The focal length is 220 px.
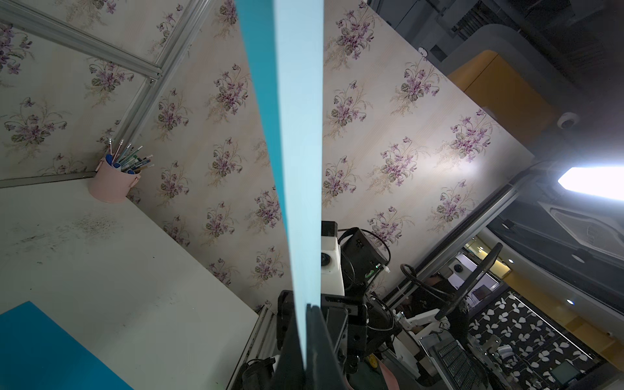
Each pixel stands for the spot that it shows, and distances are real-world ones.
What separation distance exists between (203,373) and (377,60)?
0.92 metres

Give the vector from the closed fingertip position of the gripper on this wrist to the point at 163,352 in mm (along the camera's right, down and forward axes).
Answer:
(-334, 295, 408)

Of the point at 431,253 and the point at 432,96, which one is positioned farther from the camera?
the point at 431,253

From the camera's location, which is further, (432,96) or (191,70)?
(191,70)

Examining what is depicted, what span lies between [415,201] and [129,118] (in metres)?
0.98

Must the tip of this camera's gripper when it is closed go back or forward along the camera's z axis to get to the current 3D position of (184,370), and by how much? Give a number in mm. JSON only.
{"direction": "forward", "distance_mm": 409}

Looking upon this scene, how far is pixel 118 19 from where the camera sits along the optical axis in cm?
54.1

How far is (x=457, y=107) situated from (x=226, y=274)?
3.061 feet

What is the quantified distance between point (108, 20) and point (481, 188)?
3.560ft

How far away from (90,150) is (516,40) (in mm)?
2555

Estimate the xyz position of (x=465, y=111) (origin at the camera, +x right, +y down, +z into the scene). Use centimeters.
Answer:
(46.0, -22.2, 64.1)

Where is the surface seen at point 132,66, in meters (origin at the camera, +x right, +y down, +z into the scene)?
(-0.504, -0.338, 0.626)

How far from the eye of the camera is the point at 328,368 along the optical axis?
6.3 cm

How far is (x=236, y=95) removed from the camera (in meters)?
0.72

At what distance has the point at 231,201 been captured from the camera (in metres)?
0.78

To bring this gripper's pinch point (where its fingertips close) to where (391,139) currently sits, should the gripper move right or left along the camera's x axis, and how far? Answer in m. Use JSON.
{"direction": "right", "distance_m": 0.260}

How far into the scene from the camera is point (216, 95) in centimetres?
72.7

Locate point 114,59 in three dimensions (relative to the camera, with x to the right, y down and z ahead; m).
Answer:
(-0.512, -0.328, 0.577)

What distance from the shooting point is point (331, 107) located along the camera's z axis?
2.287ft

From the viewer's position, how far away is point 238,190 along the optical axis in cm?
77.3

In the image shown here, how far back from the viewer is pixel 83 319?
45.0 centimetres

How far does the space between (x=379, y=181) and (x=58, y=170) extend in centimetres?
98.9

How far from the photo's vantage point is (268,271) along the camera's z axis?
2.653ft

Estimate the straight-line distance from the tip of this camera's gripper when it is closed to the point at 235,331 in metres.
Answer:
0.70

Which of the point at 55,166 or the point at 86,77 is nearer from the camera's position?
the point at 86,77
